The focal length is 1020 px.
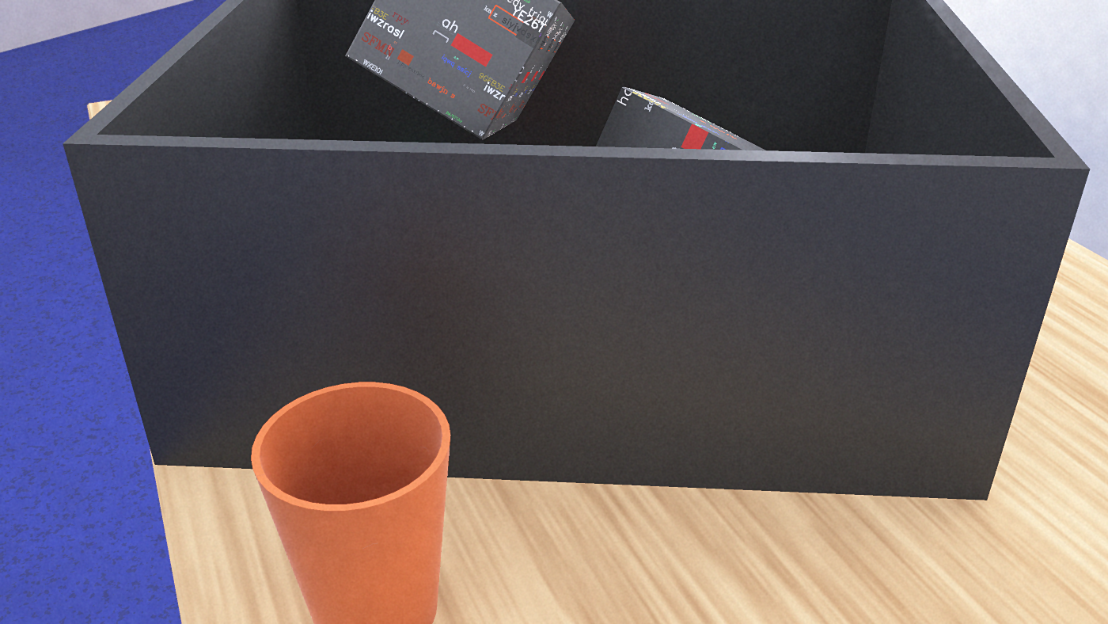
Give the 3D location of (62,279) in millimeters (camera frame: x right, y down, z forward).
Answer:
(-1105, -74, 2300)

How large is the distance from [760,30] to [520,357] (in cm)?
32.3

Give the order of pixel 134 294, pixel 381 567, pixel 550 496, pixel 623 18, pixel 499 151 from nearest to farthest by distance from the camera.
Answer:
pixel 381 567, pixel 499 151, pixel 134 294, pixel 550 496, pixel 623 18

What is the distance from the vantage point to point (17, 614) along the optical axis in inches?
59.19

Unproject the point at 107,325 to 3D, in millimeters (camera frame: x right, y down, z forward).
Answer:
(-938, 27, 2144)

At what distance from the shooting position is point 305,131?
69.4cm

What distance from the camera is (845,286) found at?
16.57 inches

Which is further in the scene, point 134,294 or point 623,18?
point 623,18

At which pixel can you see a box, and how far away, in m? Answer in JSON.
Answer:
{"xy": [463, 54], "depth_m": 0.480}

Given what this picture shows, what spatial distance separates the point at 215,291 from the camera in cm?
44.3

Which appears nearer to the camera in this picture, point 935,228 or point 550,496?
point 935,228

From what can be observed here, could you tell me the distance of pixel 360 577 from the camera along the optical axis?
14.58 inches

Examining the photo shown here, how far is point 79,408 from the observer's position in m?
1.910

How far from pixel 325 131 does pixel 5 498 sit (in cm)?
132.4

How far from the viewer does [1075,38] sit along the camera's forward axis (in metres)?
0.800

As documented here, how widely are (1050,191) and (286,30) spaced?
46.2cm

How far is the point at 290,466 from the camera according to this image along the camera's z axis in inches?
15.65

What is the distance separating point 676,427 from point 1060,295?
0.309 metres
